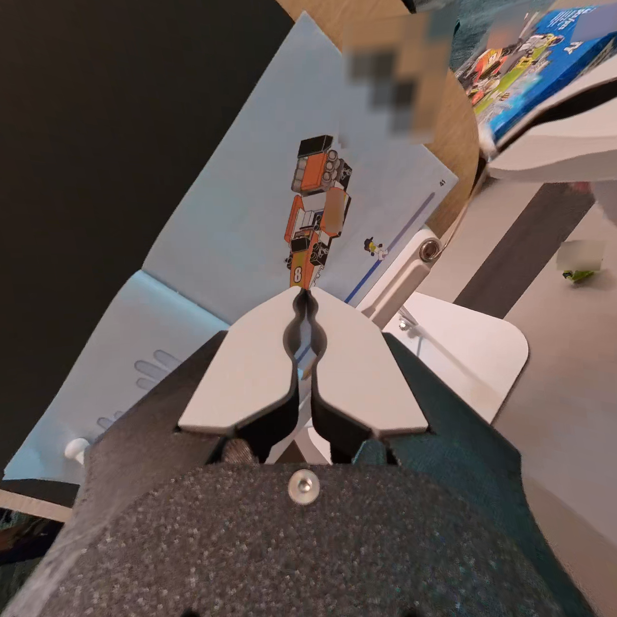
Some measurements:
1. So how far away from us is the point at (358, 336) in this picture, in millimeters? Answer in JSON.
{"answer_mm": 94}
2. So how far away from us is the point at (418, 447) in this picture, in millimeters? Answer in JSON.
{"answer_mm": 60}
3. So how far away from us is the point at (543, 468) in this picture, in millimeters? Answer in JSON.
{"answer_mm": 197}
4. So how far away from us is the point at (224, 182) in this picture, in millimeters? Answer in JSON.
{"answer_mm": 121}
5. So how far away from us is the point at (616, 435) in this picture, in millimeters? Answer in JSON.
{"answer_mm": 181}
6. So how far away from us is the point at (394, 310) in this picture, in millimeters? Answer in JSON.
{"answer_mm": 140}
